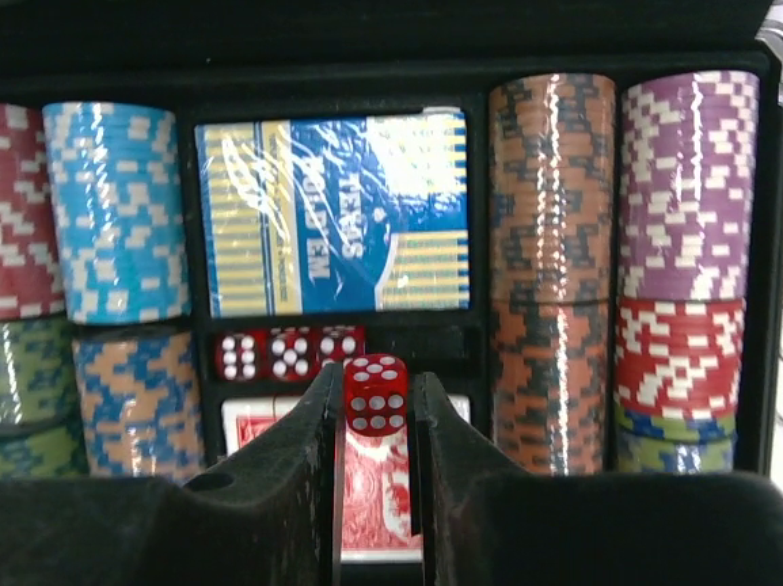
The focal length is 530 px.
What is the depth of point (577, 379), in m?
0.168
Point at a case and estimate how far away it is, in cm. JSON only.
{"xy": [312, 50], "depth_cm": 16.1}
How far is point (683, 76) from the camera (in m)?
0.154
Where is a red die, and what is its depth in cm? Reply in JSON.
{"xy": [375, 377], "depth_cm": 14.4}
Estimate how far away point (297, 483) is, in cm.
7.4
